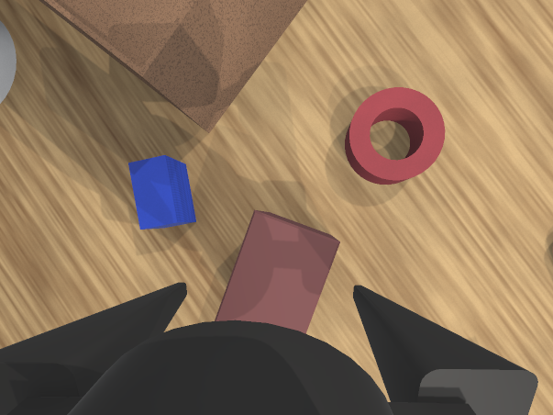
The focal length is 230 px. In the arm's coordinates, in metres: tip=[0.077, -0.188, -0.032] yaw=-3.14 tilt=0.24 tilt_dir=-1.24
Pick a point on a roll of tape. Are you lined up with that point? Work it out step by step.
Roll of tape: at (409, 117)
Spot straight below the gripper: (281, 268)
Offset right in the picture ≈ 0.081 m
Offset up in the picture ≈ 0.103 m
Picture right, in the arm's axes = (cos(yaw), sin(yaw)) = (cos(-3.14), sin(-3.14)) = (-1.000, -0.002)
Picture up, in the arm's axes = (-sin(yaw), cos(yaw)) = (0.002, -1.000)
Move = offset right × picture right + offset up × picture up = 0.081 × (-1.000, -0.002) + 0.103 × (0.002, -1.000) = (-0.081, -0.103) m
New position = tip + move = (0.077, -0.188) + (-0.081, -0.103) = (-0.004, -0.291) m
Length of the move = √((-0.081)² + (-0.103)²) = 0.131 m
Lined up (within 0.02 m)? 0.131 ≥ 0.02, so no
